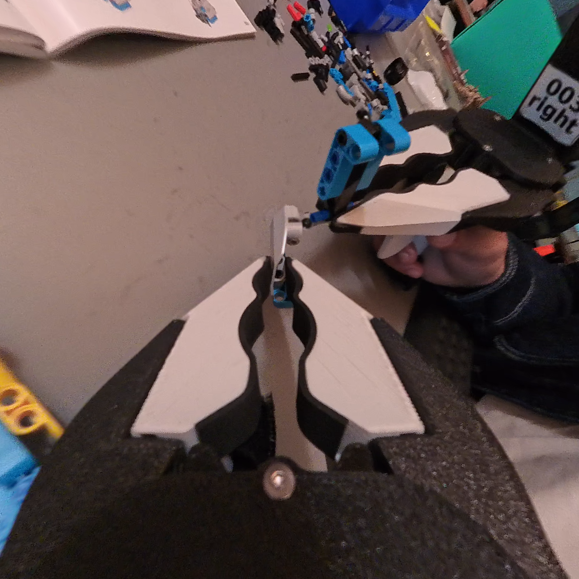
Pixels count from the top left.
Query: Please compare pixel (485, 41) and pixel (235, 399) and say which is nearer to the camera.
Result: Pixel (235, 399)
Query: distance camera pixel (141, 52)
Result: 6.6 inches
Query: how far away is pixel (155, 123) from the camera in this shot
Result: 6.3 inches
Query: What distance separates pixel (425, 341) from the camera?
Result: 10.9 inches
